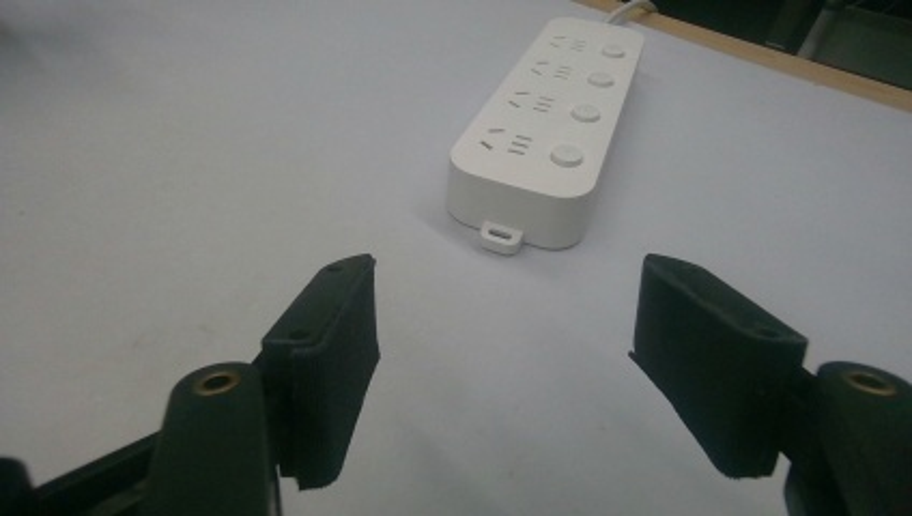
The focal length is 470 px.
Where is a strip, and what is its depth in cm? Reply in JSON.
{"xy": [549, 115], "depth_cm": 23.7}
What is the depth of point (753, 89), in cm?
33.4
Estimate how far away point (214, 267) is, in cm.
19.9
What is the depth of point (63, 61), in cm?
32.3
